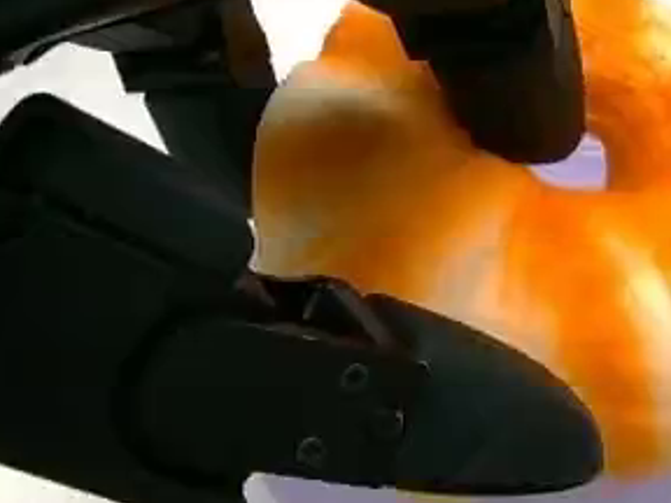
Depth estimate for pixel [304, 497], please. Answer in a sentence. The camera is separated from pixel [304, 497] by 269 mm.
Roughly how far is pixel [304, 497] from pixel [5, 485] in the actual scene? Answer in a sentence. The distance separating pixel [304, 497] and pixel [5, 485] is roughly 115 mm.
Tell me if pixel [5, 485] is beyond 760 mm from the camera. No
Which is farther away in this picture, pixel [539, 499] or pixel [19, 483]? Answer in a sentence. Comparing pixel [19, 483] and pixel [539, 499], the more distant object is pixel [19, 483].
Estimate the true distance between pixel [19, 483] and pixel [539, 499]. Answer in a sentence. As the crow flies, pixel [19, 483] to pixel [539, 499] is 172 mm.
